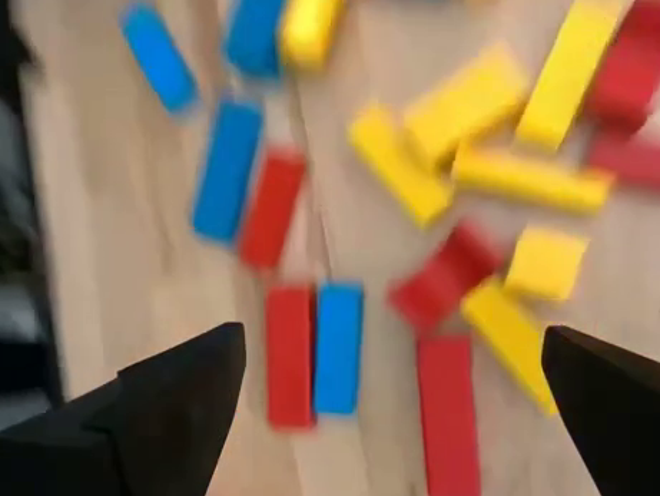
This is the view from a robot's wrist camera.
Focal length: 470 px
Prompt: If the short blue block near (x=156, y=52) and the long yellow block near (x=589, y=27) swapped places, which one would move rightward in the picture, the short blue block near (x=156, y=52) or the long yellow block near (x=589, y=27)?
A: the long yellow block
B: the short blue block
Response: B: the short blue block

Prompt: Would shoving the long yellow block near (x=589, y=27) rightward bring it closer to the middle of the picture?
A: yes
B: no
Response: B: no

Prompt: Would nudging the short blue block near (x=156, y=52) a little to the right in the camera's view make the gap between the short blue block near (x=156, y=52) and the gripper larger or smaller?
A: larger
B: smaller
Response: B: smaller

